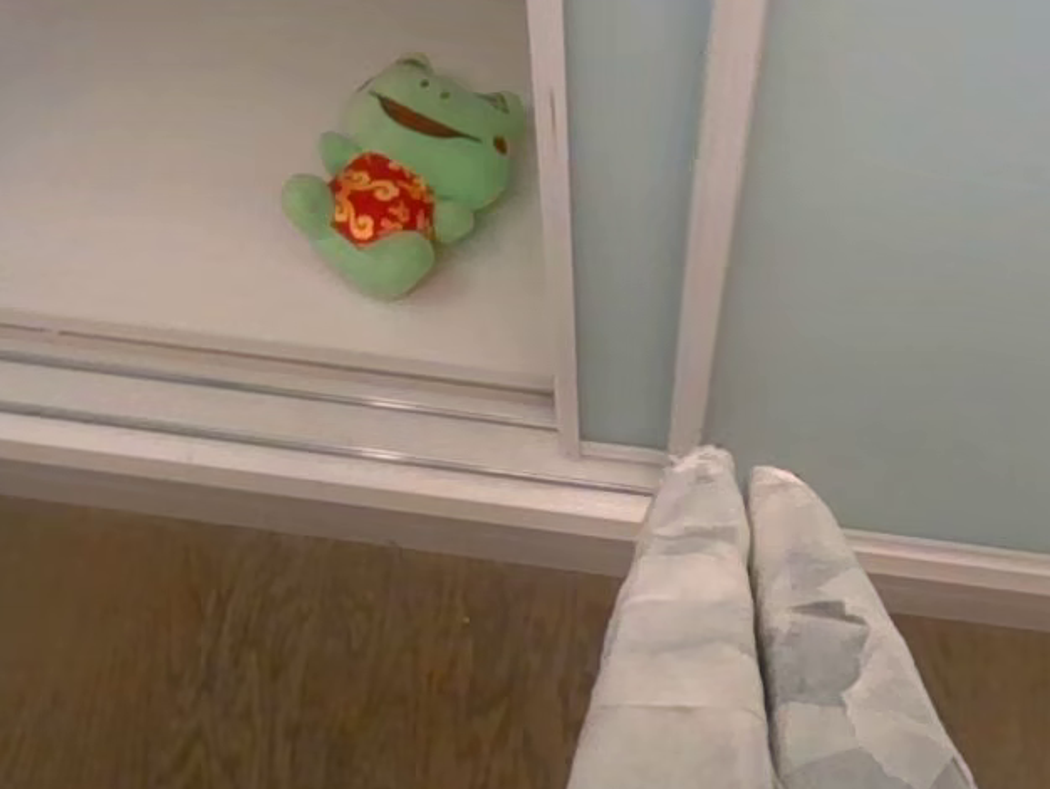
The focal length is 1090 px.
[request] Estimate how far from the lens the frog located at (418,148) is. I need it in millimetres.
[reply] 730 millimetres.
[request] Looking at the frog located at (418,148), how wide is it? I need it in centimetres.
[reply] 15.8 centimetres.
